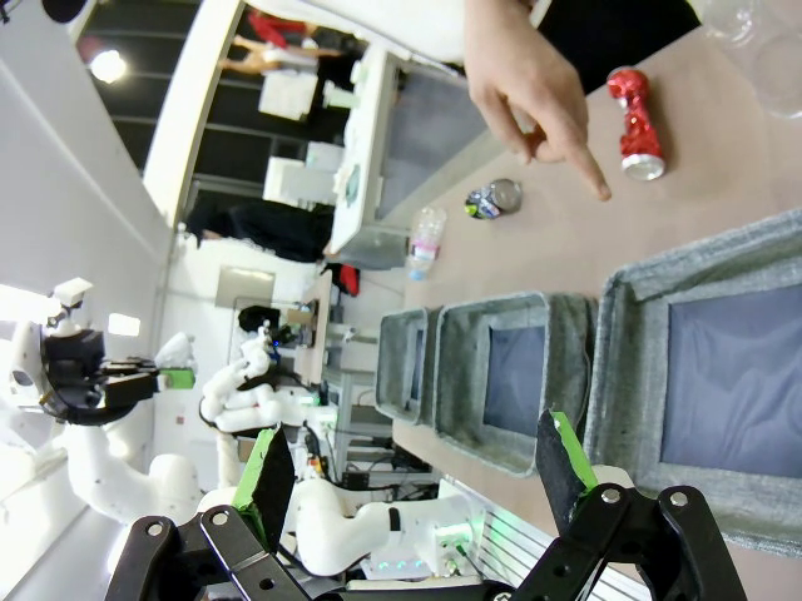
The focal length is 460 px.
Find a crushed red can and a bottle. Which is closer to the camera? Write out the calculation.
Crushed red can: pixel (628, 84), depth: about 42.4 cm
Bottle: pixel (430, 224), depth: about 99.2 cm
Depths: 42.4 < 99.2
Closer: crushed red can
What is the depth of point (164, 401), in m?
5.303
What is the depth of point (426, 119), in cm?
406.9
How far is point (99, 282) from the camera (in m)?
3.200
